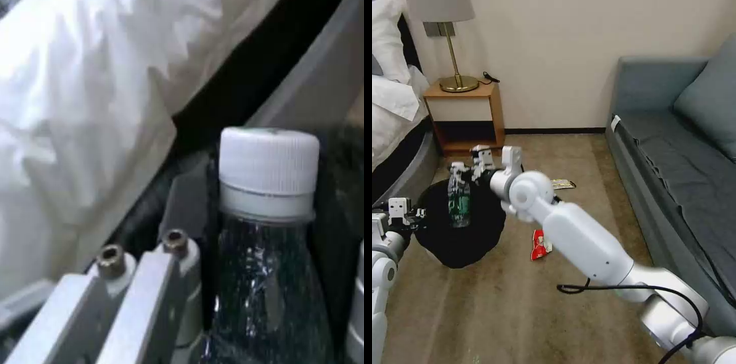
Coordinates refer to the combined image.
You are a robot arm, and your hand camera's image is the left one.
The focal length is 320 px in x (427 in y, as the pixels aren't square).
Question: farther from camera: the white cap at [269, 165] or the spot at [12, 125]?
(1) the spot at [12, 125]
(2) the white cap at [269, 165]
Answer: 1

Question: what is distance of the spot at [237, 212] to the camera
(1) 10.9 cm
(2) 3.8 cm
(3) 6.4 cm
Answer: 1

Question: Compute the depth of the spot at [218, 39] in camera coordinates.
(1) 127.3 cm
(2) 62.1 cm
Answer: 2

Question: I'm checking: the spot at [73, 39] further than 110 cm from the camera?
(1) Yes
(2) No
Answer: 2

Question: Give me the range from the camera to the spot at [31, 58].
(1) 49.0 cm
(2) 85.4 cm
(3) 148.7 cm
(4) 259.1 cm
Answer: 1

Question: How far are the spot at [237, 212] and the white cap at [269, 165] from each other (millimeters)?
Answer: 16 mm.

